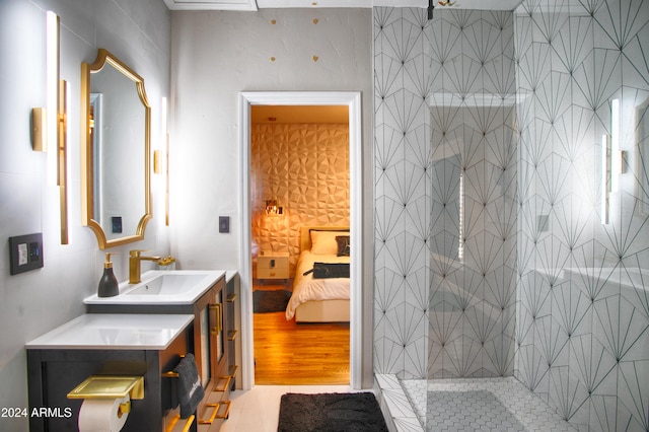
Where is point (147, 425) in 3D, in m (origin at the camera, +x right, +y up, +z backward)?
(-0.61, -0.72, -1.35)

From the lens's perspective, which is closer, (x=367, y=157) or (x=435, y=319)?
(x=435, y=319)

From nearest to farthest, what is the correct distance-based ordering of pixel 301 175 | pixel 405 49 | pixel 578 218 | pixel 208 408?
pixel 578 218 < pixel 208 408 < pixel 405 49 < pixel 301 175

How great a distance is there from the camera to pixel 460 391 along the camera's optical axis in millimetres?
1532

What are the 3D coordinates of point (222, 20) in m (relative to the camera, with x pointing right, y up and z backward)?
(-0.69, 1.32, -2.68)

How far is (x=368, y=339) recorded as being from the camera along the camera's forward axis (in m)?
2.73

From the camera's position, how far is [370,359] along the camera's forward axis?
2736 millimetres

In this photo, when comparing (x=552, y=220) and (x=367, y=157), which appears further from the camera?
(x=367, y=157)

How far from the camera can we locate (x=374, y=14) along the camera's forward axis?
2.64 m

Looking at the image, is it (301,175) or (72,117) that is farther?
(301,175)

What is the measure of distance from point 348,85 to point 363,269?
126 cm

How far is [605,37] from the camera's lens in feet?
3.25

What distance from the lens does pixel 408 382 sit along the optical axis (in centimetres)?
260

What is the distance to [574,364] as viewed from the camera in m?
1.13

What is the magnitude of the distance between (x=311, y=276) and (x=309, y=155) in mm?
2068

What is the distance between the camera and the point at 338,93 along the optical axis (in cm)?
267

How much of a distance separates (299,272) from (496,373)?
3.34 metres

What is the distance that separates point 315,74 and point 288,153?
297 cm

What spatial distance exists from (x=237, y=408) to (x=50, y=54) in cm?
218

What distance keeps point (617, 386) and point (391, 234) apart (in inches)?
67.3

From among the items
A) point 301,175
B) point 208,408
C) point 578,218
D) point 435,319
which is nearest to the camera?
point 578,218

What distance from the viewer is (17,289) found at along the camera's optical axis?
1334mm

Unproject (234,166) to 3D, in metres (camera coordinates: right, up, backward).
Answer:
(-0.62, 0.34, -2.71)
